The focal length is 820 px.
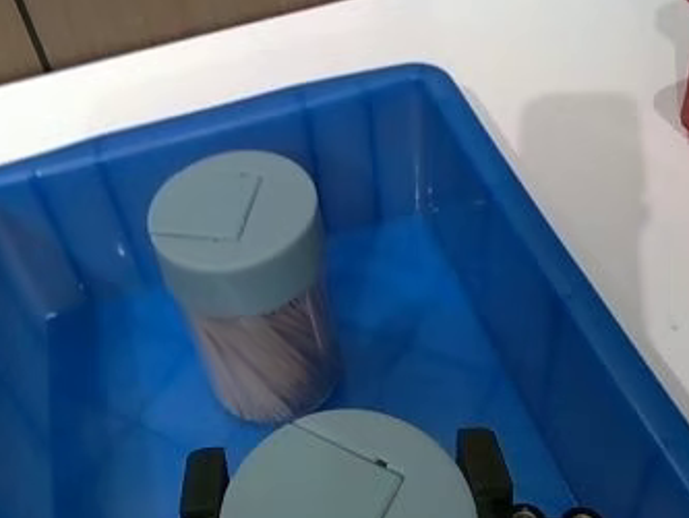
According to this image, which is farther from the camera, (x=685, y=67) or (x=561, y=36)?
(x=561, y=36)

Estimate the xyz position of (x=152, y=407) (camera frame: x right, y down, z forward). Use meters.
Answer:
(-0.066, 0.050, 0.281)

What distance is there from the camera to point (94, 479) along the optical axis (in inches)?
10.43

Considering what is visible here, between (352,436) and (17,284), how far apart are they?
0.161 meters

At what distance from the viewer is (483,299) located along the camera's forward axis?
28.6 cm

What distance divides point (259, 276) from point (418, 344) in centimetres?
9.4

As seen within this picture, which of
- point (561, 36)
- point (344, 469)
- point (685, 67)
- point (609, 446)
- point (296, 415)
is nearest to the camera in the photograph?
point (344, 469)

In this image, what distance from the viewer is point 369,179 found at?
0.315 m

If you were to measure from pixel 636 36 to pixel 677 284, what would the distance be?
171 mm

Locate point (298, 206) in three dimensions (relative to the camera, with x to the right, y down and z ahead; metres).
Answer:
(-0.013, -0.015, 0.227)

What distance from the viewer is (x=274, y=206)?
227mm

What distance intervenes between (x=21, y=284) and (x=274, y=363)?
106 millimetres

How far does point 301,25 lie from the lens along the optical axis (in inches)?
18.06

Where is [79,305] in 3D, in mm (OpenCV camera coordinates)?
(-102, 18, 312)

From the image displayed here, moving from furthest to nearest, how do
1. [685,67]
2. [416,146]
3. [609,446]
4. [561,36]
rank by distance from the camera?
1. [561,36]
2. [685,67]
3. [416,146]
4. [609,446]

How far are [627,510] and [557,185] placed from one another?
0.554ft

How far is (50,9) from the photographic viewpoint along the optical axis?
0.422 m

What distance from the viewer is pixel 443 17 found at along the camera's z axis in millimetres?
450

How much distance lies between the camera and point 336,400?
0.920 feet

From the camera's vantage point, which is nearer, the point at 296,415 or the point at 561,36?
the point at 296,415

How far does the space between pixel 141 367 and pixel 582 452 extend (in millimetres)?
152

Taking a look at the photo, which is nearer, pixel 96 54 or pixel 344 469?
pixel 344 469

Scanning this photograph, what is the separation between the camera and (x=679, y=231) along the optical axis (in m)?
0.326
